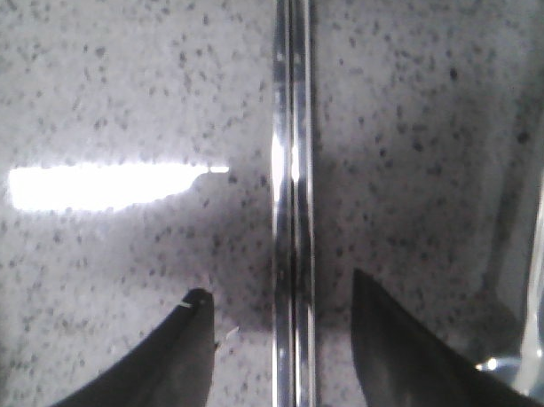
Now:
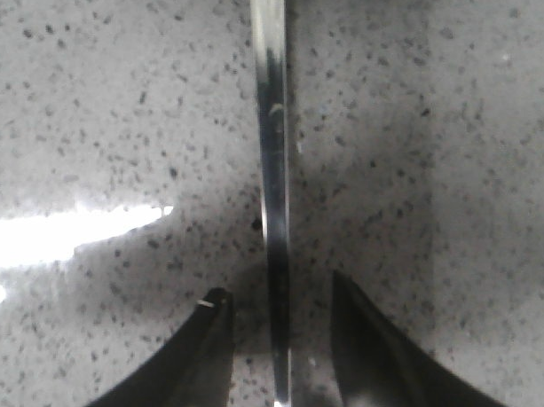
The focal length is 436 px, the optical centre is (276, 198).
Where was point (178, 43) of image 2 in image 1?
out of view
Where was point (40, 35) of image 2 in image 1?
out of view
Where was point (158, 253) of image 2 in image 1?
[422, 157]
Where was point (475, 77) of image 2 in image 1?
out of view
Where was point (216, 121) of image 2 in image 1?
[509, 25]
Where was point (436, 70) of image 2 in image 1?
out of view
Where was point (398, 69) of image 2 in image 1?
out of view
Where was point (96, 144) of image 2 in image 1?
[387, 39]
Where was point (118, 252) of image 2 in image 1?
[384, 152]
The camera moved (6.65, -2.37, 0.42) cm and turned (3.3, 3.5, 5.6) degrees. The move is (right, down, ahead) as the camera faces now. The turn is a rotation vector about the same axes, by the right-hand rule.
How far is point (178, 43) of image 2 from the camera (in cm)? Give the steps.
Same point in image 1: out of view, so can't triangulate
Depth ~ 11.5 cm
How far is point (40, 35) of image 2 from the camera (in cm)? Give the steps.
Same point in image 1: out of view, so can't triangulate
Depth ~ 11.1 cm
